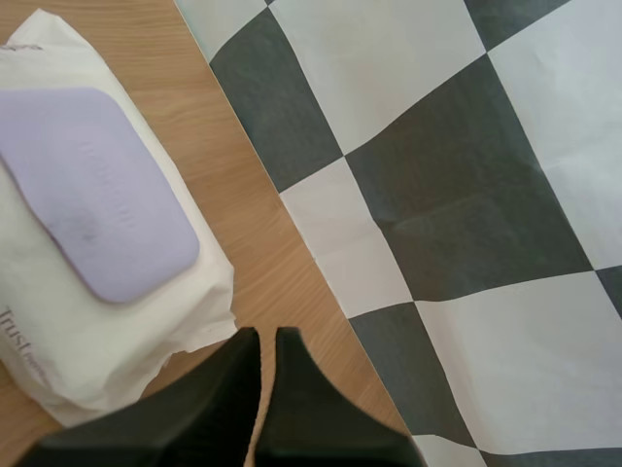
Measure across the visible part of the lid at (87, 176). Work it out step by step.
True size ≈ 11.3 cm
Endpoints: (30, 89), (158, 286)
Apparent size = √((158 − 30)² + (286 − 89)²) = 235 px
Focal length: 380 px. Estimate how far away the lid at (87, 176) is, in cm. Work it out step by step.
Depth = focal length × true size / apparent size = 380 × 11.3 / 235 = 18.3 cm
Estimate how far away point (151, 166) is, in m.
0.21
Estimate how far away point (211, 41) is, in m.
0.38
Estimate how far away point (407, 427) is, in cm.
42.8
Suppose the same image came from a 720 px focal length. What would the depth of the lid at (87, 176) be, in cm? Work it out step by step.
Depth = focal length × true size / apparent size = 720 × 11.3 / 235 = 34.6 cm
